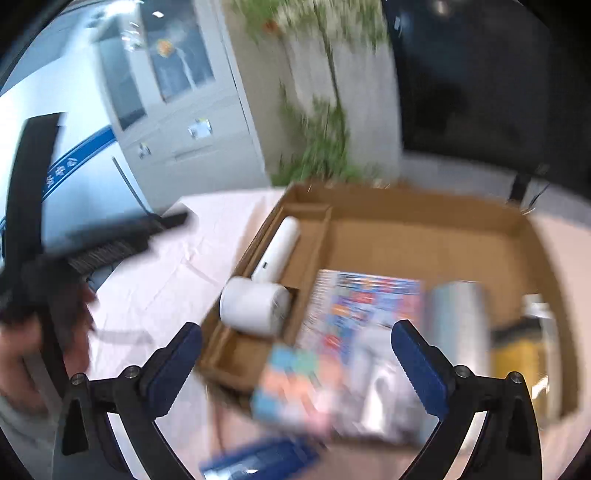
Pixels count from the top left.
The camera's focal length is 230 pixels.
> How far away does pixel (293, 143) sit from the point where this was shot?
approx. 79.0 cm
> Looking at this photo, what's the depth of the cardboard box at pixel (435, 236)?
approx. 27.9 cm
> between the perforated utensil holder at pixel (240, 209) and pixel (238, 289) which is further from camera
perforated utensil holder not found
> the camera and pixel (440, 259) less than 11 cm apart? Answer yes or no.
no
